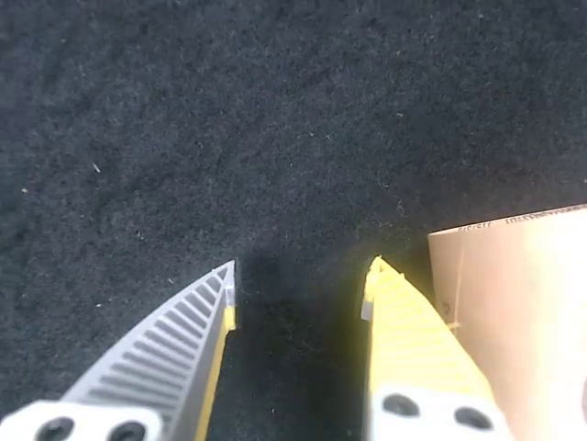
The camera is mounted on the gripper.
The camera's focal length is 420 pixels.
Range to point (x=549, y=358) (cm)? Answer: Around 8.8 cm
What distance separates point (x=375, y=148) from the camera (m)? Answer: Around 0.137 m
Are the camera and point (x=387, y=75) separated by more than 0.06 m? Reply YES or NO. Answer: YES
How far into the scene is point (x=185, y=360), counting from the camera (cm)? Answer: Around 8.8 cm
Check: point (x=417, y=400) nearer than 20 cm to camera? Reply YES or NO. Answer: YES
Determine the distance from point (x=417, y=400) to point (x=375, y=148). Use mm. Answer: Around 83 mm
